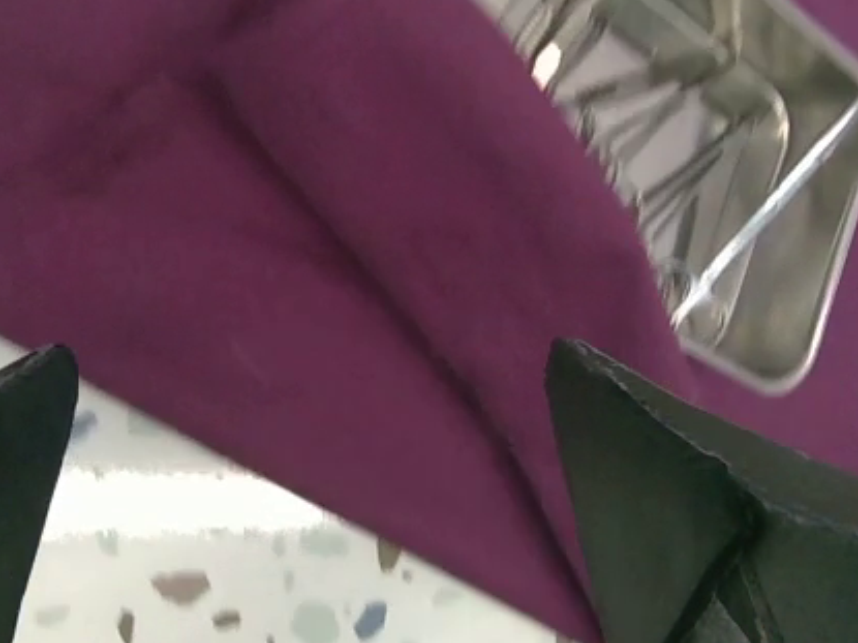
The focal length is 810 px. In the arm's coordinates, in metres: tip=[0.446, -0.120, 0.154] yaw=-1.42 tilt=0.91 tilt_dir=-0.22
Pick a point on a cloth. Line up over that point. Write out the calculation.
Cloth: at (120, 203)
Going straight down, the gripper lands at: (153, 288)
Offset right in the picture ~ -0.011 m
Offset up in the picture ~ 0.029 m
Picture right, in the arm's axes = (cos(yaw), sin(yaw)) = (cos(-1.42), sin(-1.42)) = (0.150, -0.989)
Picture up, in the arm's axes = (-sin(yaw), cos(yaw)) = (0.989, 0.150)
Move = offset right * picture right + offset up * picture up = -0.011 * (0.150, -0.989) + 0.029 * (0.989, 0.150) = (0.027, 0.015) m
New position = tip + move = (0.446, -0.120) + (0.027, 0.015) = (0.473, -0.105) m
Distance to move = sqrt(0.027**2 + 0.015**2) = 0.031 m
Lined up before the move (within 0.02 m)? 0.031 >= 0.02, so no
